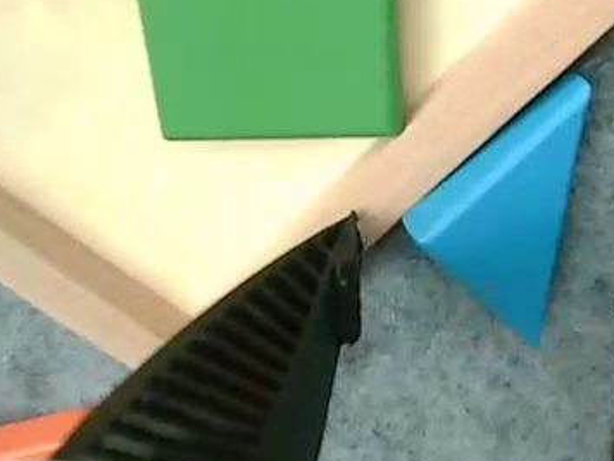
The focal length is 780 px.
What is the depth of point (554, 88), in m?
0.116
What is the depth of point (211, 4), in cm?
10.6
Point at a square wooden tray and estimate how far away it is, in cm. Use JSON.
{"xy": [6, 133], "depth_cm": 12.3}
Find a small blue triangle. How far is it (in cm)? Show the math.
Position in the image: (488, 225)
Edge pixels: (439, 186), (564, 211)
Span in the image = sqrt((564 - 439)^2 + (211 - 186)^2) = 127 px
Actual span ≈ 2.0 cm
Depth = focal length * actual span / span in the image = 780 * 2.0 / 127 = 12.3 cm
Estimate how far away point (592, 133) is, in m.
0.123
